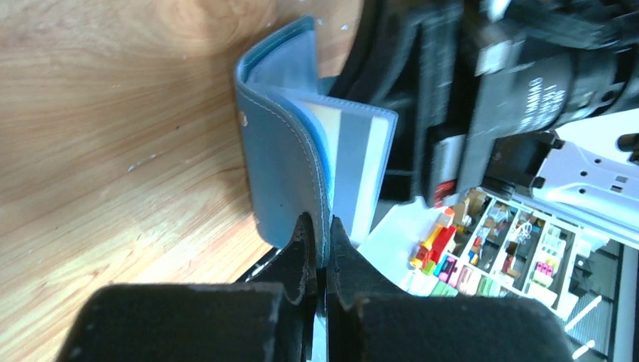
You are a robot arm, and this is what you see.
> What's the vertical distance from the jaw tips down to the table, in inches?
I'd estimate 2.5 inches.
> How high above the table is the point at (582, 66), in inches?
Its height is 5.0 inches.
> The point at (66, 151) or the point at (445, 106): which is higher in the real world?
It's the point at (445, 106).
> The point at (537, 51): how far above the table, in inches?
Its height is 4.4 inches.
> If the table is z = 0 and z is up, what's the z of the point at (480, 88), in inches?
It's 4.1 inches up.
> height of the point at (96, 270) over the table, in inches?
Its height is 0.0 inches.
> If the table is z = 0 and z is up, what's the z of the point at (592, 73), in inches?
Its height is 5.2 inches.
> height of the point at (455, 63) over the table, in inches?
Its height is 3.7 inches.
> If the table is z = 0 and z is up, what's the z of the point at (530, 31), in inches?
It's 4.3 inches up.
